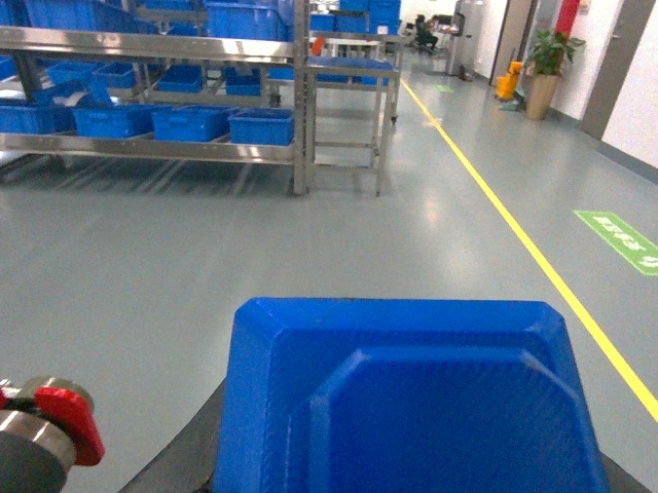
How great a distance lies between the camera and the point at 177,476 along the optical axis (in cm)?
6.5

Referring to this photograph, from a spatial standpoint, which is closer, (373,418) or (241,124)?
(373,418)

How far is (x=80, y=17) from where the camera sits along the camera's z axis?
2080 millimetres

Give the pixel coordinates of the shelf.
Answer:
(154, 144)

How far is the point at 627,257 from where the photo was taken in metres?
2.254

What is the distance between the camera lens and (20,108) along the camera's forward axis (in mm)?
2298

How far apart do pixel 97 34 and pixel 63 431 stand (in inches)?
93.03

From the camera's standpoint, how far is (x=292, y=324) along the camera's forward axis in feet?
0.211

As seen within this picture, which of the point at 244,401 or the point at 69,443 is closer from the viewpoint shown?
the point at 244,401

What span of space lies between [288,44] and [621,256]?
210.6cm

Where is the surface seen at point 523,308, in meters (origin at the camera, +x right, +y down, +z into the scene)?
(0.030, 0.008, 0.067)

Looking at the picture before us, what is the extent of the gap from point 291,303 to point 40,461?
0.384m

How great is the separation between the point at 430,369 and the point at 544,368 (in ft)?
0.055

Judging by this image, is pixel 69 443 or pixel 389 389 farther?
pixel 69 443

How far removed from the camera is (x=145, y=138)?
96.55 inches

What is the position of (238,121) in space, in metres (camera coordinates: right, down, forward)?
(-0.575, -0.775, 2.370)

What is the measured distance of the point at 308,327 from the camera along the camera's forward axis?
6.4 cm

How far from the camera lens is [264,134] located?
7.891 ft
